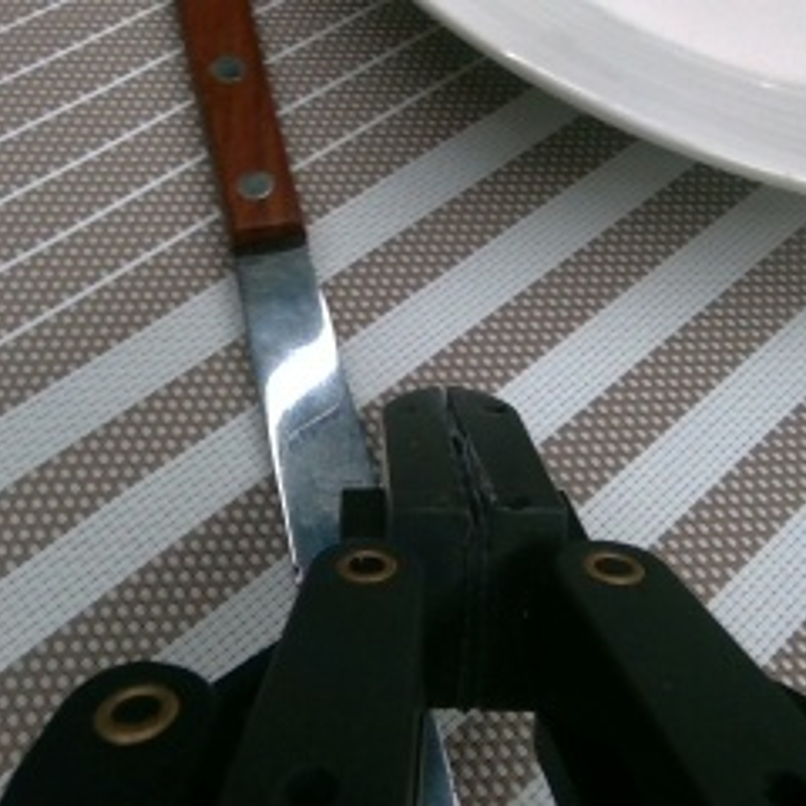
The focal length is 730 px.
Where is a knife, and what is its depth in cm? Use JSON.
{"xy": [324, 465], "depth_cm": 11.0}
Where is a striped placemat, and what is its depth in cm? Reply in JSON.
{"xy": [787, 364], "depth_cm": 12.6}
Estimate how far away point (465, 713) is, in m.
0.087
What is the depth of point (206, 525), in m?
0.110
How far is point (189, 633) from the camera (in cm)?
10.4
